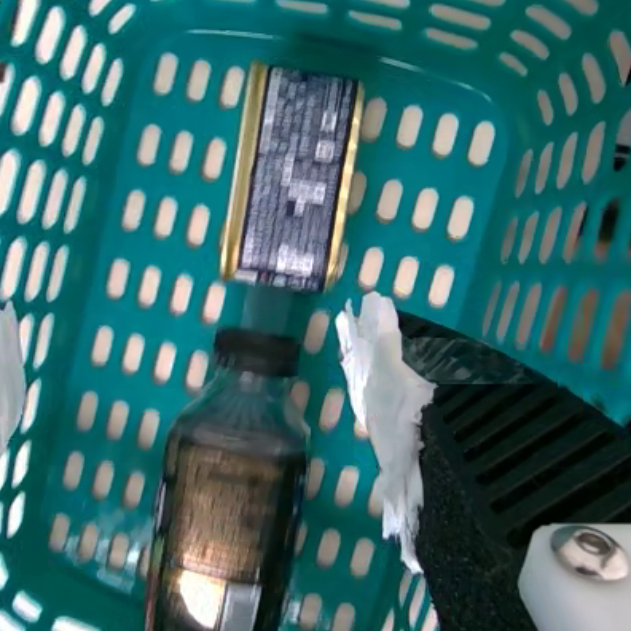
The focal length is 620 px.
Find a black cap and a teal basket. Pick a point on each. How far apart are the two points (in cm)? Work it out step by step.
Black cap: at (255, 352), depth ~ 27.2 cm
Teal basket: at (43, 115), depth ~ 26.2 cm
Gap across the image ~ 13.5 cm
Depth gap = 27.2 - 26.2 = 1.0 cm
Total distance = sqrt(gap across the image**2 + depth gap**2) = sqrt(13.5**2 + 1.0**2) = 13.5 cm
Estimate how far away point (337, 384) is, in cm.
32.1
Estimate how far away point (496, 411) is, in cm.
9.3
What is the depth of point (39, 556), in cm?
34.7
